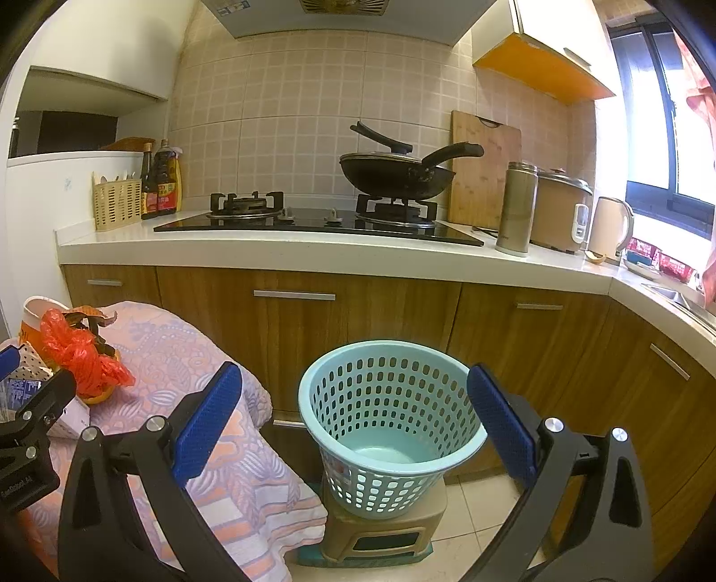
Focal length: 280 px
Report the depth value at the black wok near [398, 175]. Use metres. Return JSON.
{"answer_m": 0.580}
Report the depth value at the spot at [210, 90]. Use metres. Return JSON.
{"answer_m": 0.762}
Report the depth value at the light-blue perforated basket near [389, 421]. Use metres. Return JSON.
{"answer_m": 0.513}
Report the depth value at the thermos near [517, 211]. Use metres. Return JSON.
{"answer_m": 0.455}
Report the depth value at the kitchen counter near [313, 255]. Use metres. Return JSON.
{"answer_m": 0.432}
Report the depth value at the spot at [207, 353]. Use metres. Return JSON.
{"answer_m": 0.304}
